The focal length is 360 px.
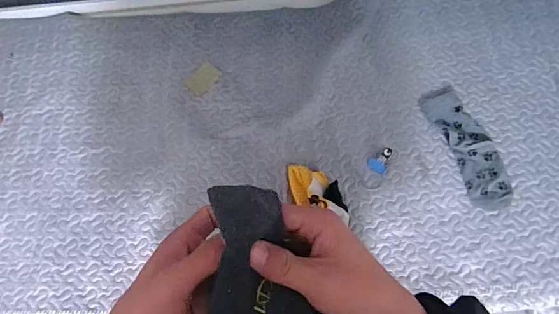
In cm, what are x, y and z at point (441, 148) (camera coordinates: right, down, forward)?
(32.9, -1.7, 73.0)

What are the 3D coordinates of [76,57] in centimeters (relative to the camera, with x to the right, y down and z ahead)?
(-46.1, -22.6, 81.6)

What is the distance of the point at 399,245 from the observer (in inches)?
26.56

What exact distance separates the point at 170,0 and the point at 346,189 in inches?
23.78

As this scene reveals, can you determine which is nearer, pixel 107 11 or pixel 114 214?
pixel 114 214

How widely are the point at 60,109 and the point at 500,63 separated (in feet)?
3.143

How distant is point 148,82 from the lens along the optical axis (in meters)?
0.792

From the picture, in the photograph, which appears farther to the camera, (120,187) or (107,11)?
(107,11)

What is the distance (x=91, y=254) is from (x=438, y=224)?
26.55 inches

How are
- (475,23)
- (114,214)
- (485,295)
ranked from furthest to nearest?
(475,23)
(114,214)
(485,295)

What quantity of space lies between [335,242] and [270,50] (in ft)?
2.041

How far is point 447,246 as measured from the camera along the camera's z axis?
67.6 centimetres

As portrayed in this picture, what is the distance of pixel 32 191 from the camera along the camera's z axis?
2.404 ft

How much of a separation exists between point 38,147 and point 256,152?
46.3 cm

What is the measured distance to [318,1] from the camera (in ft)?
2.873

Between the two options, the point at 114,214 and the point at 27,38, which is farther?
the point at 27,38

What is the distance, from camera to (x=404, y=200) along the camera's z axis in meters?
0.703

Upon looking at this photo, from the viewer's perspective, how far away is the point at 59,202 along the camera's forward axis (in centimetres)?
72.2

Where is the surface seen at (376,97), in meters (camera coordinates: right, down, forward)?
(0.209, -0.128, 0.771)

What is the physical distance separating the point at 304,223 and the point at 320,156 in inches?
18.27

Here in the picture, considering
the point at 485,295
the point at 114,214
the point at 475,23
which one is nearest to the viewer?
the point at 485,295

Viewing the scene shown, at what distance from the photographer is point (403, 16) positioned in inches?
32.09

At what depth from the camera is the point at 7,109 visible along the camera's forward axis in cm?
78.8
